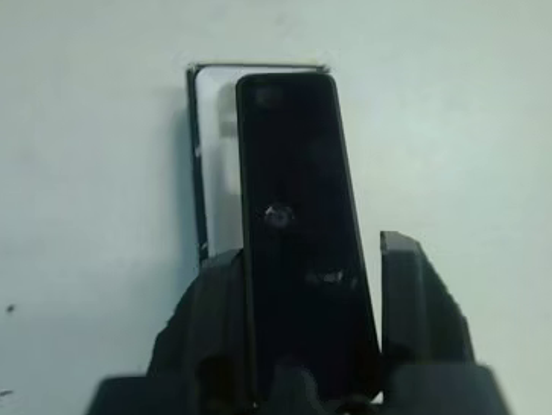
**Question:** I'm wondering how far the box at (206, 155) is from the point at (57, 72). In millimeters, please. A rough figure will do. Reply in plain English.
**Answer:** Straight line: 71 mm.

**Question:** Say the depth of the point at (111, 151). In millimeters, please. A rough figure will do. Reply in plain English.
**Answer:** 165 mm from the camera.

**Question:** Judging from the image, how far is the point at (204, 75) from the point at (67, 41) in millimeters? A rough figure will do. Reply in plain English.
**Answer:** I'd say 61 mm.

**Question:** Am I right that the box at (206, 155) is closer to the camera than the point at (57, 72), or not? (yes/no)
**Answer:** Yes.

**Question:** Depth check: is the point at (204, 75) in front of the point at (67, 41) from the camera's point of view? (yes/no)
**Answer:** Yes.

